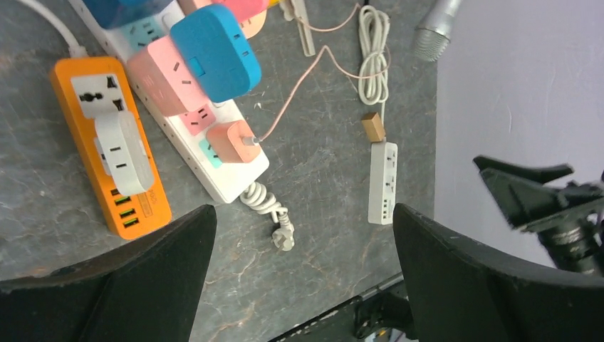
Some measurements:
[INFO] the surface at x=528, y=214 camera depth: 37 cm.
[INFO] range to the surface at x=118, y=212: 27 cm.
[INFO] the surface at x=432, y=295 camera distance: 10 cm.
[INFO] closer: the surface at x=505, y=237 or the surface at x=11, y=219: The surface at x=11, y=219.
[INFO] depth to the surface at x=568, y=216: 35 cm.
[INFO] camera depth of the surface at x=408, y=305: 60 cm.
